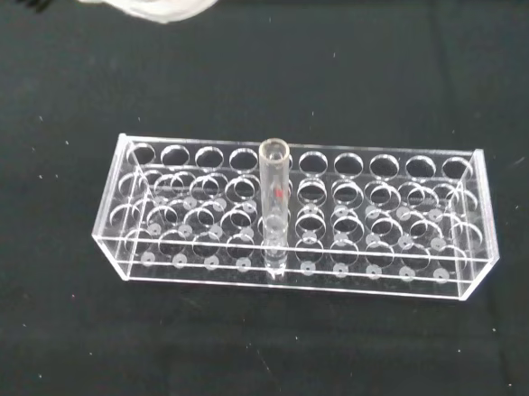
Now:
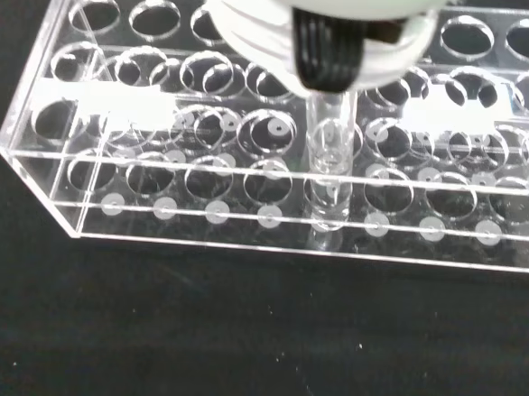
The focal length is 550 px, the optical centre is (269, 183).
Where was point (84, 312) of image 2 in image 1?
[134, 325]
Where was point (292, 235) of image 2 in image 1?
[256, 276]
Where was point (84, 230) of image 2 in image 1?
[131, 275]
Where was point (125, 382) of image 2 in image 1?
[160, 364]
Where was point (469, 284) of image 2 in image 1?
[361, 301]
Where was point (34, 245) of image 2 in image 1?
[102, 286]
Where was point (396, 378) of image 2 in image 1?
[316, 356]
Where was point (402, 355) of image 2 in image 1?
[320, 343]
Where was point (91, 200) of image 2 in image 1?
[136, 259]
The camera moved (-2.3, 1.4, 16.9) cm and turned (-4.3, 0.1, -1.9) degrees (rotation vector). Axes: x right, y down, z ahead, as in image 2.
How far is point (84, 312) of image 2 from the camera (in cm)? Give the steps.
In image 1: (134, 325)
Lens distortion: small
With the camera's turn undone = (134, 325) rotated by (4.3, -0.1, 1.9) degrees = (131, 277)
Parallax in x = 131 - 84 = 47 px
Pixels from centre = 131 - 269 = -138 px
Depth = (focal length * move right - pixels from centre * move ahead) / parallax = (550 * (-2.3) - (-138) * 16.9) / 47 = (-1265 - (-2332.2)) / 47 = 1067.2 / 47 = 22.7 cm
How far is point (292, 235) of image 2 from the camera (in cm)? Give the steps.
In image 1: (256, 276)
Lens distortion: small
With the camera's turn undone = (256, 276) rotated by (4.3, -0.1, 1.9) degrees = (253, 234)
Parallax in x = 253 - 292 = -39 px
Pixels from centre = 253 - 269 = -16 px
Depth = (focal length * move right - pixels from centre * move ahead) / parallax = (550 * (-2.3) - (-16) * 16.9) / (-39) = (-1265 - (-270.4)) / (-39) = -994.6 / (-39) = 25.5 cm
